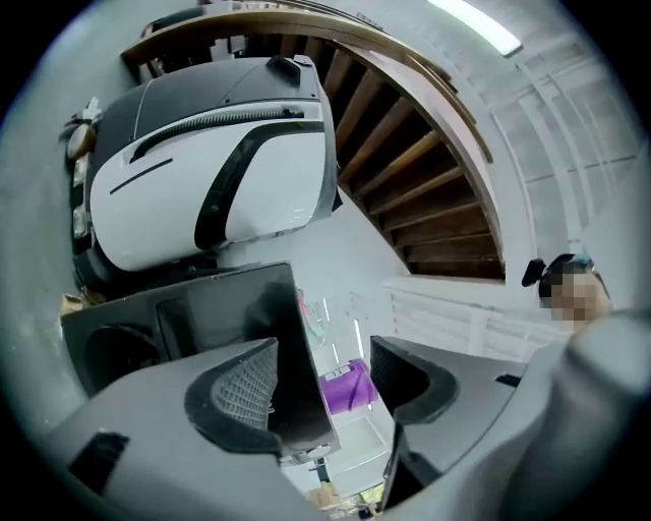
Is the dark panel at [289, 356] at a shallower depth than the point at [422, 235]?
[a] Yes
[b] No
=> a
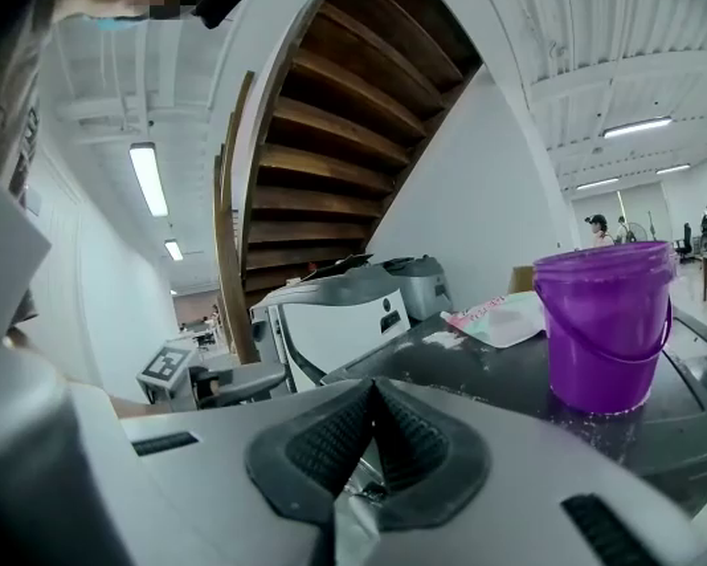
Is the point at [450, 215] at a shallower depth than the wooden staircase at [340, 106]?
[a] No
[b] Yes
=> a
